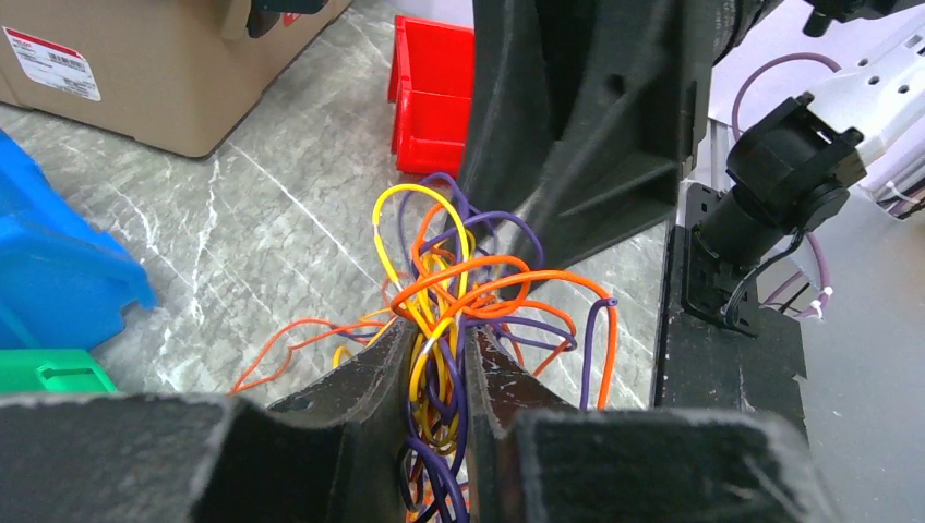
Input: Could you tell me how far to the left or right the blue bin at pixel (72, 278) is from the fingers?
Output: Left: 18.4 centimeters
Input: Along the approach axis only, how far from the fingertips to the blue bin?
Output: Around 5.5 centimeters
